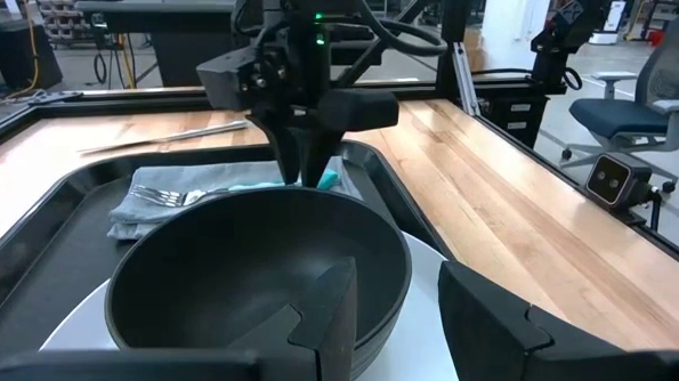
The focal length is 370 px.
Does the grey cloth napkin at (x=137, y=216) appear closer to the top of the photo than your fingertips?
Yes.
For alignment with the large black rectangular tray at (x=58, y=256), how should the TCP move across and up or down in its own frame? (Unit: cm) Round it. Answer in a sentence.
Aligning the claw with the large black rectangular tray at (x=58, y=256) in gripper coordinates takes 29 centimetres left and 10 centimetres down.
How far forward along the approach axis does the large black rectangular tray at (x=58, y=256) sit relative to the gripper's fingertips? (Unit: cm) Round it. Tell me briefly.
About 20 centimetres.
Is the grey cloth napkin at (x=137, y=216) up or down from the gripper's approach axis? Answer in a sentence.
To aim directly at the grey cloth napkin at (x=137, y=216), the end effector must shift, in its own frame, down.
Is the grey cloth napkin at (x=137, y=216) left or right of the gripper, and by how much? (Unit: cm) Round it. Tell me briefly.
Close to 22 centimetres left.
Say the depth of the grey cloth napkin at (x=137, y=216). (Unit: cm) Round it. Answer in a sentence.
The camera is 34 centimetres from the grey cloth napkin at (x=137, y=216).
